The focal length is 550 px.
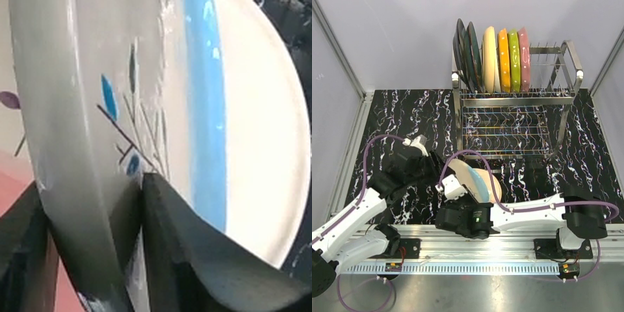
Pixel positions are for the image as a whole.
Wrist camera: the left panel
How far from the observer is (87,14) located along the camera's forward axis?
10.3 cm

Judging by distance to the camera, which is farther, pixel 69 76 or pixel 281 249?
pixel 281 249

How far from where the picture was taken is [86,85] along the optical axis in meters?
0.101

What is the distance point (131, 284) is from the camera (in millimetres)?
125

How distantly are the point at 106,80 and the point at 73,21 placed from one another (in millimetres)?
19

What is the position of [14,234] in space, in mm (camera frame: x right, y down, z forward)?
(-26, 14, 99)

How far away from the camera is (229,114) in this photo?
11.64 inches

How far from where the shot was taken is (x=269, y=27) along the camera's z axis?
30.7 centimetres

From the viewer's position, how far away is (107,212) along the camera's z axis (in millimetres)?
111

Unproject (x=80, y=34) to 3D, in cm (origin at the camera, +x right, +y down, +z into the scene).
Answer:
(-1.4, -2.2, 9.9)

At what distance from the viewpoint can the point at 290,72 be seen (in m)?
0.310

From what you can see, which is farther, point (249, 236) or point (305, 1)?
point (305, 1)

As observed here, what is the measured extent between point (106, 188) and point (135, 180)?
0.022 m

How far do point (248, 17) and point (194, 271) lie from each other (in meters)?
0.244

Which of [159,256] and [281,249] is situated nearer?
[159,256]

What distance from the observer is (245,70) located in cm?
30.3

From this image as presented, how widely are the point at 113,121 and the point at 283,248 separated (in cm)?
20.1
